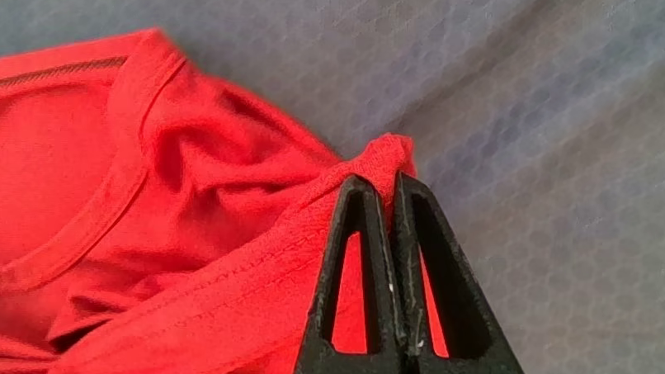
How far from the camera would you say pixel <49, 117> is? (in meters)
Roughly 0.214m from the viewpoint.
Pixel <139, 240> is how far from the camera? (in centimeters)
Close to 18.6cm.
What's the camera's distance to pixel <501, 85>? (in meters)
Roughly 0.171m from the viewpoint.
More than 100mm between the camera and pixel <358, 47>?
Yes
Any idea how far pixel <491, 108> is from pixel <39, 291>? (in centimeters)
It's about 18.4cm.
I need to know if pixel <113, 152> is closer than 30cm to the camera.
Yes
